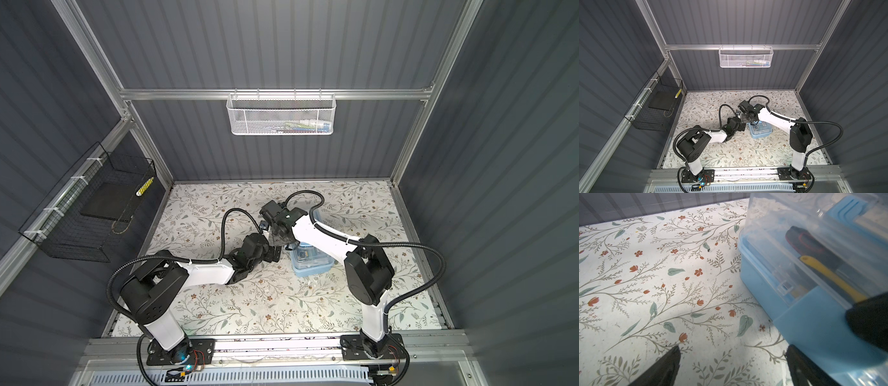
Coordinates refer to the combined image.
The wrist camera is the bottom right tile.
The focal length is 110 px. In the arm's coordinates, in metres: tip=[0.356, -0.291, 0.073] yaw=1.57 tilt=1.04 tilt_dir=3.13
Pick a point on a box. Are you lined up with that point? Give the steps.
Box: pixel (813, 326)
Going straight down, the gripper lands at: (731, 356)
Gap right in the image ~ 0.060 m
Gap up in the image ~ 0.013 m
Image right, in the arm's axes = (cos(yaw), sin(yaw)) = (cos(1.57), sin(1.57)) = (0.001, 1.000)
Image up, in the arm's axes = (-sin(yaw), cos(yaw)) = (-1.000, 0.001)
Move = gap right * image right + gap up * image up = 0.060 * (0.001, 1.000) + 0.013 * (-1.000, 0.001) = (-0.013, 0.060) m
New position = tip + move = (0.356, -0.291) + (-0.013, 0.060) = (0.343, -0.231) m
Distance to move = sqrt((-0.013)**2 + 0.060**2) = 0.061 m
Lined up (within 0.02 m)? 0.061 >= 0.02, so no
